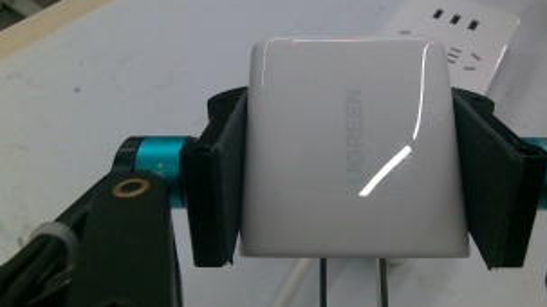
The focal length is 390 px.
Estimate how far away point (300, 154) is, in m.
0.093
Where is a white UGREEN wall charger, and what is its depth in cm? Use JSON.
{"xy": [354, 186], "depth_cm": 9.0}
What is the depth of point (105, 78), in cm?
32.3
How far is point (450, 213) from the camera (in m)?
0.088
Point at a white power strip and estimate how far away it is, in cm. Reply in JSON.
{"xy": [473, 27], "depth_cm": 29.6}
